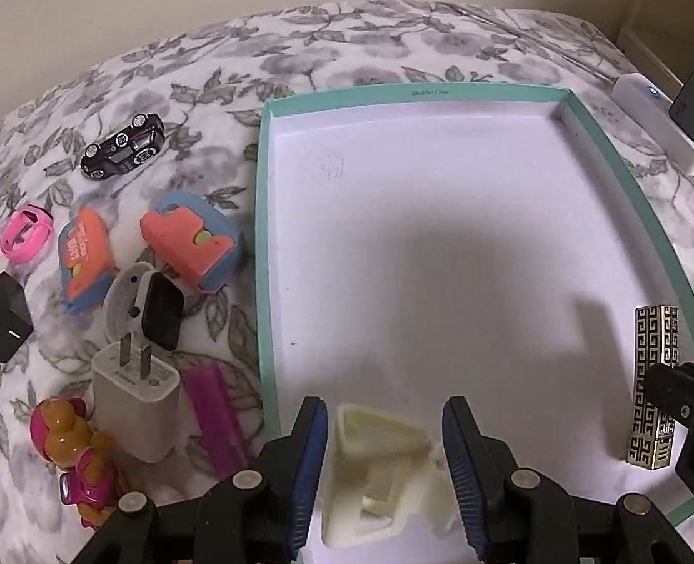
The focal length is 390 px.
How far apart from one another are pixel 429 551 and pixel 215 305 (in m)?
0.17

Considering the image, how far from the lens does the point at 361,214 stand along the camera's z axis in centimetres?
22.1

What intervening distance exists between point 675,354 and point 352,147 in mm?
227

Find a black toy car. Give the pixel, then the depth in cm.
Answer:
(123, 146), 24.4 cm

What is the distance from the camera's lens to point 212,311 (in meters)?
0.20

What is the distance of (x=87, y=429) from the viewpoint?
0.15 meters

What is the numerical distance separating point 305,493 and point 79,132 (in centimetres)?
39.7

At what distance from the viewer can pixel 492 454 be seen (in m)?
0.08

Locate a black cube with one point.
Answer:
[5, 324]

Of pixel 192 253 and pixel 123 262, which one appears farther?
pixel 123 262

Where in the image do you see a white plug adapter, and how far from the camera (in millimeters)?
(135, 399), 137 millimeters

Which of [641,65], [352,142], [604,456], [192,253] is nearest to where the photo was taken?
[604,456]

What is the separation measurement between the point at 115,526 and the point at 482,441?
8.9 cm

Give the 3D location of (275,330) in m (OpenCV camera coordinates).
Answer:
(-0.035, 0.023, 0.182)

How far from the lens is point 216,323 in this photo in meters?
0.20

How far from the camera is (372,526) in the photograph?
11.4cm

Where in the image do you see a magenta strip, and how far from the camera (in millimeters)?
[213,421], 164 millimeters

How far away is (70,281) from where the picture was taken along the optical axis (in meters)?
0.20

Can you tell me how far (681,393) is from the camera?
103 mm

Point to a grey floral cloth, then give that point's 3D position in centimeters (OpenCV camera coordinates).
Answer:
(357, 36), at (0.5, -25.0, 33.3)

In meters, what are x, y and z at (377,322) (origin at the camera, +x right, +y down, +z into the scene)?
(0.015, 0.020, 0.189)

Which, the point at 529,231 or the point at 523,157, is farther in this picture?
the point at 523,157
